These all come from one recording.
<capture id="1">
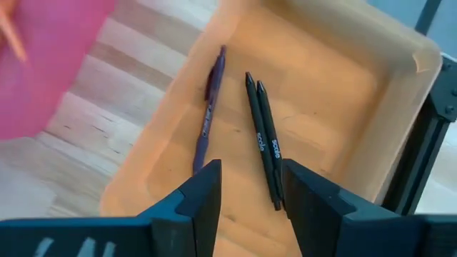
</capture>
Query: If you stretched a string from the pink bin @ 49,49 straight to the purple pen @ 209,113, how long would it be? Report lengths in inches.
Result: 7.0
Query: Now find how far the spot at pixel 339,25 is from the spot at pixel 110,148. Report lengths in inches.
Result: 10.4
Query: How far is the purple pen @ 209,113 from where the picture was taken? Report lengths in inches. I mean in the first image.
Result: 9.3
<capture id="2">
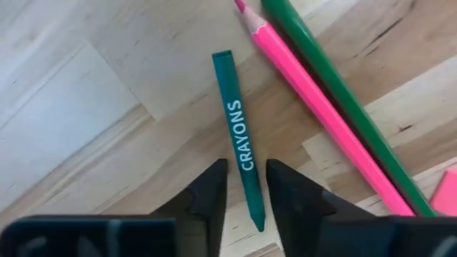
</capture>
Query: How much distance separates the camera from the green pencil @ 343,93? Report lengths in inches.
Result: 3.4
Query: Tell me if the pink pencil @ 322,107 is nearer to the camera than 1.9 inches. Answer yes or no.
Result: no
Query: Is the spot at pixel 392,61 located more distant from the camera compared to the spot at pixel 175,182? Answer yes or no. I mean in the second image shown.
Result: no
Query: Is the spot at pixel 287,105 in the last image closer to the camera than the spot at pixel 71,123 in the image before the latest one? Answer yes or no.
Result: yes
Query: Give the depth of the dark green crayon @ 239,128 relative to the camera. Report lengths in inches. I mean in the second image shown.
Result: 3.6
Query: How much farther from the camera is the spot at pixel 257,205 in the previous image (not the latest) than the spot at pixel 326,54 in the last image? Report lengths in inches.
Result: 6.2
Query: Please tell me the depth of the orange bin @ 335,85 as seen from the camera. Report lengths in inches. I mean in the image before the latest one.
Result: 10.1
